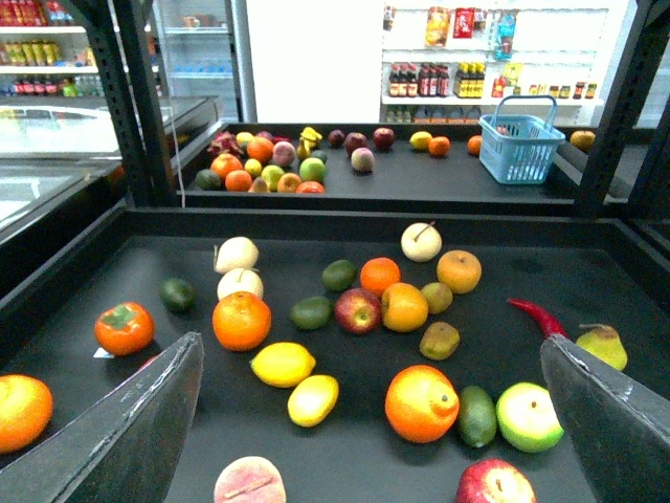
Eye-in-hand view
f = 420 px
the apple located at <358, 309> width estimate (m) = 0.081
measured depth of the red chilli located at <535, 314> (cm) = 76.8
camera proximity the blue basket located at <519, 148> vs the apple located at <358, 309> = apple
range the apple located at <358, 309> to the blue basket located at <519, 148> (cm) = 98.8
